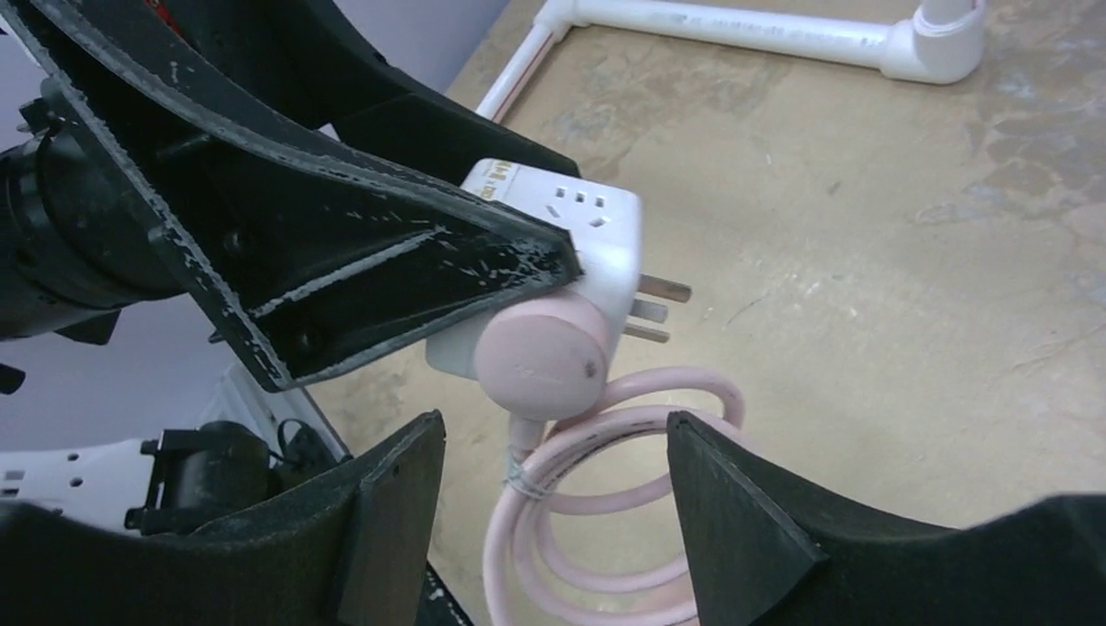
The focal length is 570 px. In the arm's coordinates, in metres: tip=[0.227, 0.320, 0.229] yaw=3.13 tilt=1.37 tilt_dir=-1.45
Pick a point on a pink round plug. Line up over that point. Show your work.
Pink round plug: at (539, 359)
Spot straight below the gripper: (586, 436)
Gap right in the image: about 0.001 m
Gap up in the image: about 0.014 m
Image right, in the arm's axes = (cos(yaw), sin(yaw)) = (cos(3.13), sin(3.13)) = (-1.000, 0.012)
Image up, in the arm's axes = (-sin(yaw), cos(yaw)) = (-0.012, -1.000)
Move = gap right * image right + gap up * image up = 0.001 * (-1.000, 0.012) + 0.014 * (-0.012, -1.000) = (-0.001, -0.014) m
New position = tip + move = (0.227, 0.320) + (-0.001, -0.014) = (0.226, 0.306) m
Length of the move = sqrt((-0.001)^2 + (-0.014)^2) = 0.014 m
Already lined up (within 0.02 m)? 0.014 < 0.02, so yes
